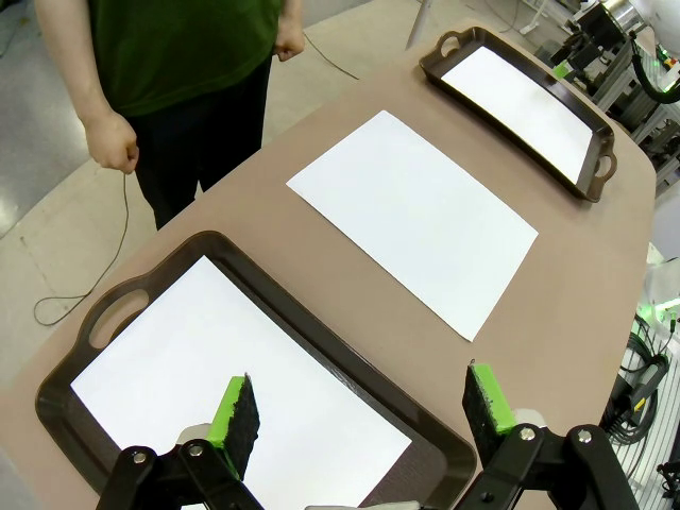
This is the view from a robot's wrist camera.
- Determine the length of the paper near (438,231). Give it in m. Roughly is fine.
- about 0.30m
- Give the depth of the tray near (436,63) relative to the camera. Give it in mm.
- about 620mm
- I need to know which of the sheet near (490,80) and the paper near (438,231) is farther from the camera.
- the sheet
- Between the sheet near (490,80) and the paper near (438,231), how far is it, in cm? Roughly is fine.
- about 39cm
